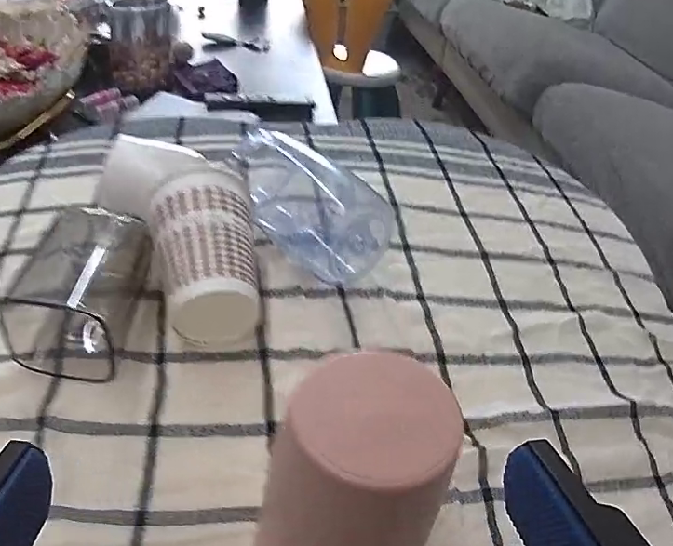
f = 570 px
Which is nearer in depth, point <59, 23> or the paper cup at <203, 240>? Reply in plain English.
The nearer to the camera, of point <59, 23> and the paper cup at <203, 240>, is the paper cup at <203, 240>.

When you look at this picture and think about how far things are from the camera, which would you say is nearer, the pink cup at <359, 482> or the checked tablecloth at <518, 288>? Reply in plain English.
When the pink cup at <359, 482> and the checked tablecloth at <518, 288> are compared by distance to the camera, the closer is the pink cup.

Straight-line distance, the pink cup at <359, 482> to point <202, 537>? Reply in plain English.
Measured point to point, the pink cup at <359, 482> and point <202, 537> are 11.8 centimeters apart.

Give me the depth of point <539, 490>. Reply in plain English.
The range from the camera to point <539, 490> is 9.8 centimeters.

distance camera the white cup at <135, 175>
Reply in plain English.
Relative to the camera, the white cup at <135, 175> sits at a depth of 34.9 centimeters.

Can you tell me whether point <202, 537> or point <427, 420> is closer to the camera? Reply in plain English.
Point <202, 537> and point <427, 420> differ in depth, and the closer of them is point <427, 420>.

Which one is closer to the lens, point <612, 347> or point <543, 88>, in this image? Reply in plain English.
Between point <543, 88> and point <612, 347>, the nearer to the camera turns out to be point <612, 347>.

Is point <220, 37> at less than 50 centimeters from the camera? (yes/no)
no

